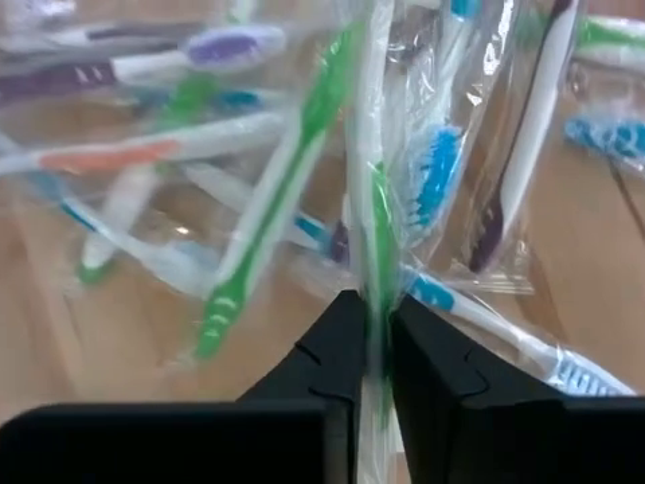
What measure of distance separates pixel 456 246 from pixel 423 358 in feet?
0.250

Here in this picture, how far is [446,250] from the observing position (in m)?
0.143

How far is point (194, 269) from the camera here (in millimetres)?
149

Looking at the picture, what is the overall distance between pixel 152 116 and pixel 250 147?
0.043 meters

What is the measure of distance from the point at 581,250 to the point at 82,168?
175mm

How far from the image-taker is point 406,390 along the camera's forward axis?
8.4 cm

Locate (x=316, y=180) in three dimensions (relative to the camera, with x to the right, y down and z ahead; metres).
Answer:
(-0.002, -0.021, 0.150)

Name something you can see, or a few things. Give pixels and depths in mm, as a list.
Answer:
- green toothbrush (371, 202): 127 mm

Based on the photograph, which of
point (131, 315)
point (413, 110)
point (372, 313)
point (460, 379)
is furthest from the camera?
point (131, 315)

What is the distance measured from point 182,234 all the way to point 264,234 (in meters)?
0.037

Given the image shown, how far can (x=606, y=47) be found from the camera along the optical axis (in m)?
0.129

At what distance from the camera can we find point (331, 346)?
7.5 centimetres

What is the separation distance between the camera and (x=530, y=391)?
0.194ft

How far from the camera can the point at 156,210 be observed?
162 mm

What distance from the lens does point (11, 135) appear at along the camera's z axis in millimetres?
176

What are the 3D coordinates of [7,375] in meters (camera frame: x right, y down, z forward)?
(-0.136, 0.058, 0.193)

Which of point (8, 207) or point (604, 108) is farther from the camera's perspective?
point (8, 207)

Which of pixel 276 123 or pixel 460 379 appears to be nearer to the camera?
pixel 460 379
